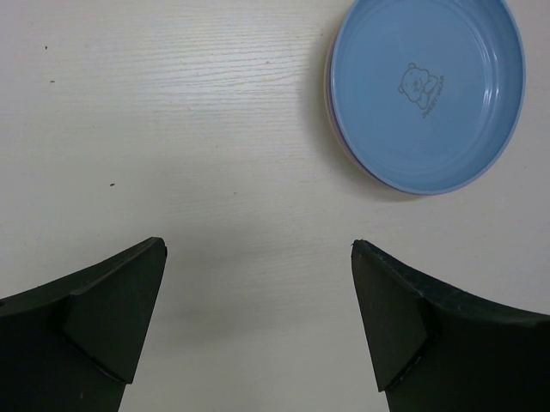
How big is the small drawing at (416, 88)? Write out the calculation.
Physical span: about 3.2 cm
Edges: (411, 100), (426, 70)
Apparent span = sqrt((426 - 411)^2 + (100 - 70)^2) = 34 px
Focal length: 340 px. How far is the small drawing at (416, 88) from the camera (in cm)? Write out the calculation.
Depth = focal length * physical span / apparent span = 340 * 3.2 / 34 = 32.0 cm
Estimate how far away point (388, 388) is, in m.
0.103
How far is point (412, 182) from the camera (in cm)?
31.6
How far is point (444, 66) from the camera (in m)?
0.318
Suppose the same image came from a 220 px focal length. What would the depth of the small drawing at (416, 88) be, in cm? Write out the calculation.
Depth = focal length * physical span / apparent span = 220 * 3.2 / 34 = 20.7 cm
